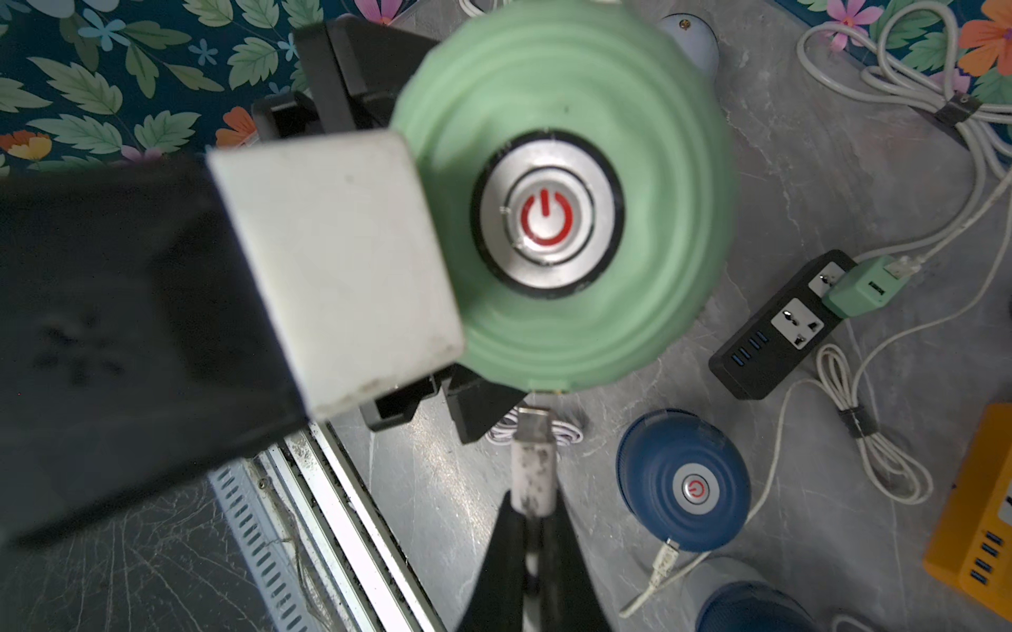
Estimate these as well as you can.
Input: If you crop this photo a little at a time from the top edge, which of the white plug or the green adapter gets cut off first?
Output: the green adapter
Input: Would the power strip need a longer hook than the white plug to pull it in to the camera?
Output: yes
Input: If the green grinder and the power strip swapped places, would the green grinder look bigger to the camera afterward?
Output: no
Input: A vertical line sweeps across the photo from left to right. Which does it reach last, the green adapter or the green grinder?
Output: the green adapter
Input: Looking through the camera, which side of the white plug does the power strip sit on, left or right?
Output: right
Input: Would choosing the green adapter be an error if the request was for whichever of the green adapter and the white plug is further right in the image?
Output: no
